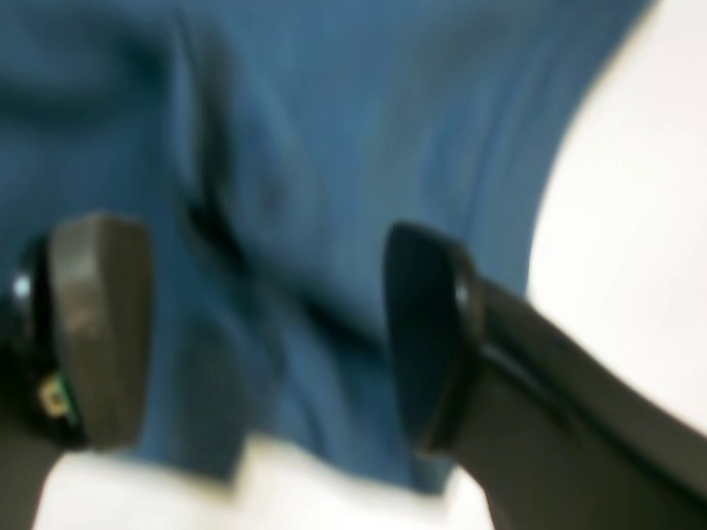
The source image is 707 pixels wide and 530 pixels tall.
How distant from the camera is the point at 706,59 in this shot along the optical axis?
0.218m

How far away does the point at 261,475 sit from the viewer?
6.32 inches

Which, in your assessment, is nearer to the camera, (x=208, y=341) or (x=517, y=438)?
(x=517, y=438)

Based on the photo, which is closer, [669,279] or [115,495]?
[115,495]

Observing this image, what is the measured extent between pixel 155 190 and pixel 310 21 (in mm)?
69

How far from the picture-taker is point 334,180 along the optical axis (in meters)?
0.168

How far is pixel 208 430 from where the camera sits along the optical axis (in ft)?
0.510

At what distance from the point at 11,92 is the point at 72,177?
26mm

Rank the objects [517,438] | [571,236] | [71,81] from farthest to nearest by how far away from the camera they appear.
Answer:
[571,236] → [71,81] → [517,438]

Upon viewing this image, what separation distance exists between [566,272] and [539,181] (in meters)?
0.032

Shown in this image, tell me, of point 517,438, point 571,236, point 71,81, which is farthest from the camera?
point 571,236

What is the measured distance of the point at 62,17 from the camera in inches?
5.56

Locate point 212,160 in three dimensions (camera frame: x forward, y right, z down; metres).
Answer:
(0.155, -0.041, -0.030)

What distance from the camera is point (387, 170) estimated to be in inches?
6.89

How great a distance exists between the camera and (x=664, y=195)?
0.211 metres

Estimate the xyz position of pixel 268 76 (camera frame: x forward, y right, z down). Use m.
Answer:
(0.163, -0.026, -0.055)

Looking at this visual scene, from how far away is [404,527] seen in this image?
17.7 cm

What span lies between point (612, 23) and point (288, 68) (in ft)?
0.372

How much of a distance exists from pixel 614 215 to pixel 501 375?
144mm

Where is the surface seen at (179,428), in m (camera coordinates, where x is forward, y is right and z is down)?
(0.152, -0.051, 0.048)

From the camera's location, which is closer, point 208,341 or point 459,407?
point 459,407

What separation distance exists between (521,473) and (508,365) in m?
0.015

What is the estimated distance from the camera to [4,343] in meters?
0.070
